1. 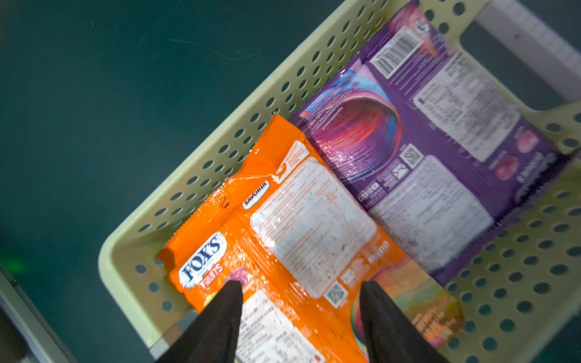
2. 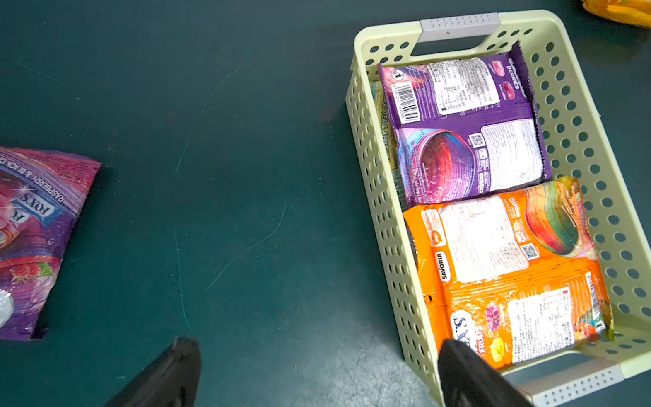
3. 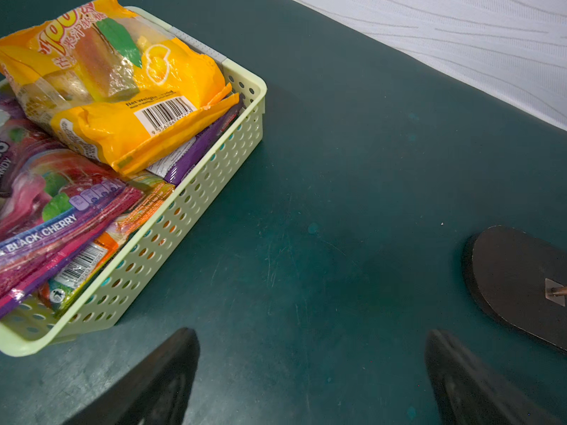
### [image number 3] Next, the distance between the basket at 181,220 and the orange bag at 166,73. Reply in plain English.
A straight line from the basket at 181,220 to the orange bag at 166,73 would be 13.2 cm long.

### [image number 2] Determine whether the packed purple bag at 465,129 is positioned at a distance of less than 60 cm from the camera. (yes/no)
Yes

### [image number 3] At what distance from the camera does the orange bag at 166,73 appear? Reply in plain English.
The z-distance from the camera to the orange bag at 166,73 is 22.9 cm.

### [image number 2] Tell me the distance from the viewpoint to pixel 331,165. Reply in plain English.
Along the camera's viewing axis, pixel 331,165 is 29.4 cm out.

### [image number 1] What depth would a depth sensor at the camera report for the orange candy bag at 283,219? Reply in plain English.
The z-distance from the camera to the orange candy bag at 283,219 is 13.5 cm.

